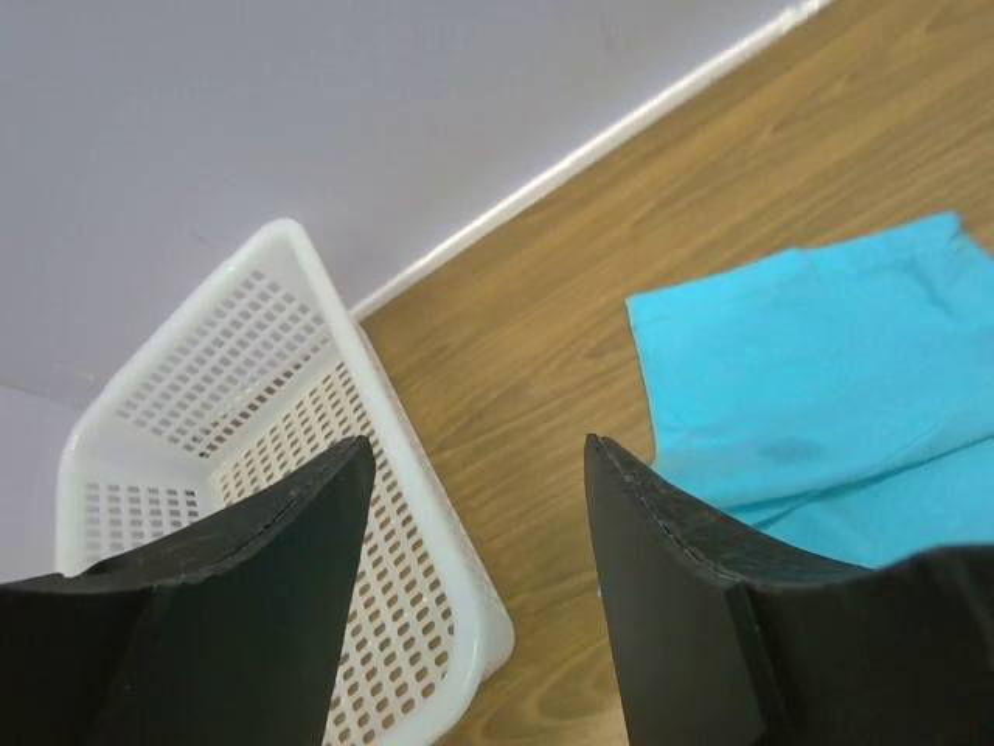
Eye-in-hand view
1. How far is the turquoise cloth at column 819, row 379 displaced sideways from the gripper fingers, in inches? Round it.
My estimate is 6 in right.
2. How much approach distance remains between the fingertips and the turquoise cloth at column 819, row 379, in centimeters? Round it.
Roughly 11 cm.
